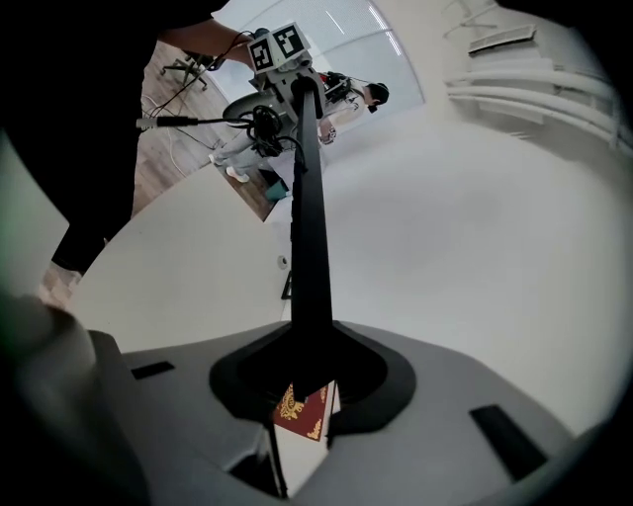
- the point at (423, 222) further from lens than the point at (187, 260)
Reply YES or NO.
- YES
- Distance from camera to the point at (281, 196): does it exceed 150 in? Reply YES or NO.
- NO
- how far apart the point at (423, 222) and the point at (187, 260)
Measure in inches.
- roughly 32.6 in
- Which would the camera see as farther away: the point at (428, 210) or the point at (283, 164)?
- the point at (283, 164)
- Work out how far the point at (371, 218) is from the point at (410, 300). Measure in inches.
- roughly 17.8 in
